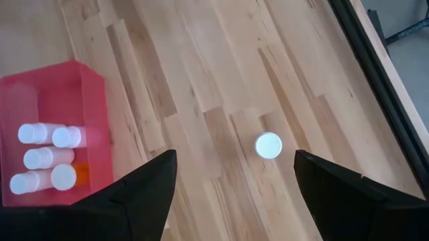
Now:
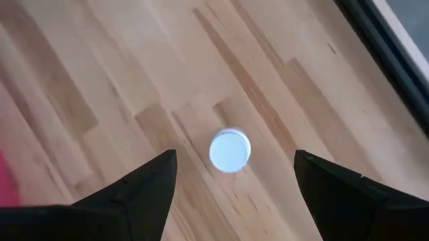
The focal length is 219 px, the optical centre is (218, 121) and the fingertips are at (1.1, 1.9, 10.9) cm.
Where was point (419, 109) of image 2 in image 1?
[407, 149]
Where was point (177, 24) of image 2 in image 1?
[246, 56]
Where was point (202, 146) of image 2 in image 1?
[246, 143]
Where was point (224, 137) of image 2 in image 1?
[264, 139]
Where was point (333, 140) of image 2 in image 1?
[340, 157]
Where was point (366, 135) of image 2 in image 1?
[365, 158]
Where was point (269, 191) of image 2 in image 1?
[287, 183]
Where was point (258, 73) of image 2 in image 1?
[295, 101]
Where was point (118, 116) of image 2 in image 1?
[191, 110]
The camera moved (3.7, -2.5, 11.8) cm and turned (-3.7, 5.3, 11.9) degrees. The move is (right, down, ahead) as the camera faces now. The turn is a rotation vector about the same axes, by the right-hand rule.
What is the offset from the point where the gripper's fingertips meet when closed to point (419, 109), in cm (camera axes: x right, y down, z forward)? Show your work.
Same point in image 1: (407, 149)
Lens distortion: small
With the camera's turn undone = (407, 149) rotated by (3.7, -5.3, -11.9) degrees = (374, 99)
Parallax in x = 374 - 419 = -45 px
Pixels from centre = 374 - 218 = 156 px
Depth = (focal length · move right - pixels from centre · move ahead) / parallax = (219 · 3.7 - 156 · 11.8) / (-45) = (810.3 - 1840.8) / (-45) = -1030.5 / (-45) = 22.9 cm
Right of the camera ≈ 21.4 cm
Down from the camera ≈ -1.2 cm
Offset = (right, down, depth) - fingertips = (21.4, -1.2, 22.9) - (1.1, 1.9, 10.9) = (20.3, -3.1, 12.0) cm
Is that point where the fingertips would close? no
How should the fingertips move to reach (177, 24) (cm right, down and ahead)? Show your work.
Same point in image 1: (246, 56)
Lens distortion: small
With the camera's turn undone = (246, 56) rotated by (3.7, -5.3, -11.9) degrees = (210, 38)
Parallax in x = 210 - 177 = 33 px
Pixels from centre = 210 - 218 = -8 px
Depth = (focal length · move right - pixels from centre · move ahead) / parallax = (219 · 3.7 - (-8) · 11.8) / 33 = (810.3 - (-94.4)) / 33 = 904.7 / 33 = 27.4 cm
Right of the camera = (x - centre x) · depth / focal length = (177 - 218) · 27.4 / 219 = -5.1 cm
Down from the camera = (y - centre y) · depth / focal length = (24 - 121) · 27.4 / 219 = -12.1 cm
Offset = (right, down, depth) - fingertips = (-5.1, -12.1, 27.4) - (1.1, 1.9, 10.9) = (-6.2, -14.0, 16.5) cm
Is that point where the fingertips would close? no
